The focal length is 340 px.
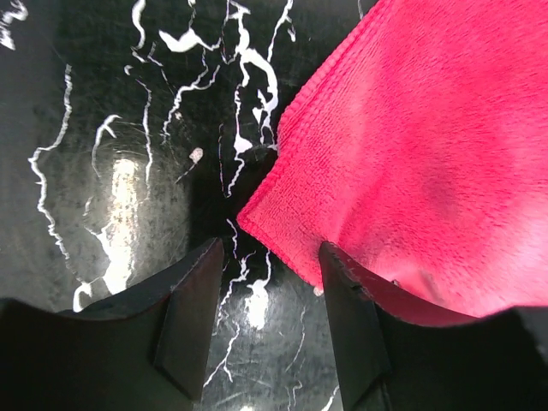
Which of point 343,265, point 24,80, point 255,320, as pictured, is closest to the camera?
point 343,265

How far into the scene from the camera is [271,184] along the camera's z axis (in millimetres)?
149

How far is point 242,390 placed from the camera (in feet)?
0.565

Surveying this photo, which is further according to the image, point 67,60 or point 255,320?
point 255,320

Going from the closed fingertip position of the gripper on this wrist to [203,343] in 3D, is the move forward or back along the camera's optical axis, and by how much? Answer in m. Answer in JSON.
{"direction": "back", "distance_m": 0.035}

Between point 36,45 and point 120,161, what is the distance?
2.13 inches

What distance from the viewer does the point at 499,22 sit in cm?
14.3

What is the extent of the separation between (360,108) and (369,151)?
2.0 cm

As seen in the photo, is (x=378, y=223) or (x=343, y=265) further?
(x=378, y=223)

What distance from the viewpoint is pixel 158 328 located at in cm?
7.1

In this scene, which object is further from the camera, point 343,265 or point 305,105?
point 305,105

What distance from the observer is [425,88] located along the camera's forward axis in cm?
15.1

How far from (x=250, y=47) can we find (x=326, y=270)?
10.1cm

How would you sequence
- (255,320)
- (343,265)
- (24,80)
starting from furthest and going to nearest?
(255,320), (24,80), (343,265)

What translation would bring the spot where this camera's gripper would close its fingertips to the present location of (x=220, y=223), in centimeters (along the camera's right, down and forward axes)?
(-2.4, -1.2, 0.7)

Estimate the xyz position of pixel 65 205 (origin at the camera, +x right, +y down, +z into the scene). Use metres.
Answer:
(-0.091, -0.002, 0.143)

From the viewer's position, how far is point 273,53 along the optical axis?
148mm

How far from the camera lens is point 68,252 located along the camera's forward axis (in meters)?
0.147

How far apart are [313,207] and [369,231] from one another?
2.9 centimetres

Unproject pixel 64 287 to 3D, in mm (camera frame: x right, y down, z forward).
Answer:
(-95, 35, 149)

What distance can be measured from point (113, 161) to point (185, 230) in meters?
0.043

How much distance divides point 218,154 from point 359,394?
0.357ft

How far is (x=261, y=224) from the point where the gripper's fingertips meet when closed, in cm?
1.3

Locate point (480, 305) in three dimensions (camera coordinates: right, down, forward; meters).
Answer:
(0.094, 0.044, 0.151)

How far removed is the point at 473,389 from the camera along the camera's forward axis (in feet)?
0.138

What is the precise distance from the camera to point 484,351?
0.040 metres

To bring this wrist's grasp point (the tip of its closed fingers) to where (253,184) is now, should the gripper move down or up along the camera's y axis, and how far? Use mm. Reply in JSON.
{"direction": "up", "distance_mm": 31}
